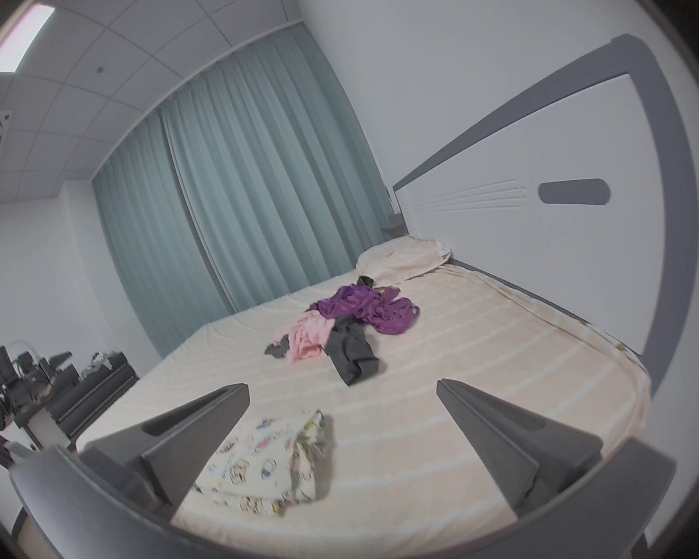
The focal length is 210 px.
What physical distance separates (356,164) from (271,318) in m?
1.399

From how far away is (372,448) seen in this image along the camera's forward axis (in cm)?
28.1

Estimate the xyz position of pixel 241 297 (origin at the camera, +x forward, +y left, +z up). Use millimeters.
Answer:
(1869, 1059, -173)

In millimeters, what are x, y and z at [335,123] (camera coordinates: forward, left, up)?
(1523, 100, 1337)

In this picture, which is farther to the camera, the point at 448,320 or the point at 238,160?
the point at 238,160

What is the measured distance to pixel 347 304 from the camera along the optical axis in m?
0.668

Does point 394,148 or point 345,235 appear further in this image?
point 345,235

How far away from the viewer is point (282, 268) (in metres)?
1.812

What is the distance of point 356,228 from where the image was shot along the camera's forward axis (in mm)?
1812

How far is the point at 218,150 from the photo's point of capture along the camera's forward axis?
4.949 ft

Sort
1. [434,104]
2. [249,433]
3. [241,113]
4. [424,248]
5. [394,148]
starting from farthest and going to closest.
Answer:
[241,113] > [394,148] > [424,248] > [434,104] > [249,433]

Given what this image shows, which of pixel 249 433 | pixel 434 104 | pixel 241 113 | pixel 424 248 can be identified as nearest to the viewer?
pixel 249 433

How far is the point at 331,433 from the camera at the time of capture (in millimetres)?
335

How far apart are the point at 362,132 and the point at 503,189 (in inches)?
61.19

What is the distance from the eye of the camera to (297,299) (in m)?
1.326

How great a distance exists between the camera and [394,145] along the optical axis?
40.78 inches

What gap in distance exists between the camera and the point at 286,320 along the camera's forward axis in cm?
101.4

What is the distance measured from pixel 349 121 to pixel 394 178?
2.451 feet

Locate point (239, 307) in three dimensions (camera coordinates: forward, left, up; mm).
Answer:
(1892, 1094, -276)

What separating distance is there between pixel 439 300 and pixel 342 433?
0.501 m

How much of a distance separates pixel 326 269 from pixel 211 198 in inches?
50.66

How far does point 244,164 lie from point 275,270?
1.007 metres

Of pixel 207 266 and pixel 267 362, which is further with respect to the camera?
pixel 207 266
